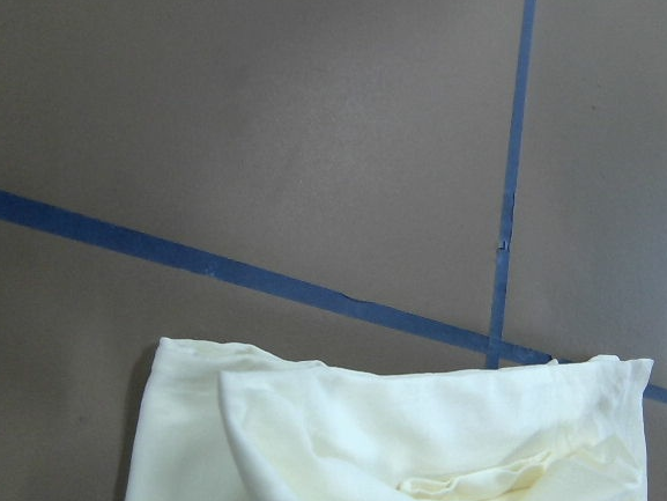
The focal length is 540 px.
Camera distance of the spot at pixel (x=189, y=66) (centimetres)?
23.0 cm, roughly.

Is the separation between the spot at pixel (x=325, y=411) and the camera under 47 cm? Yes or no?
yes

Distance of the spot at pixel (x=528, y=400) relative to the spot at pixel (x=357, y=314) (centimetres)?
Roughly 10.5 cm in a straight line.

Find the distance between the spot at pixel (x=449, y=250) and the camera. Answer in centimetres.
29.1 cm.

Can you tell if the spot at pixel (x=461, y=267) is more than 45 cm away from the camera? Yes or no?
no

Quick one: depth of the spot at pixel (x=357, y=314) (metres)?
It's 0.254 m away.

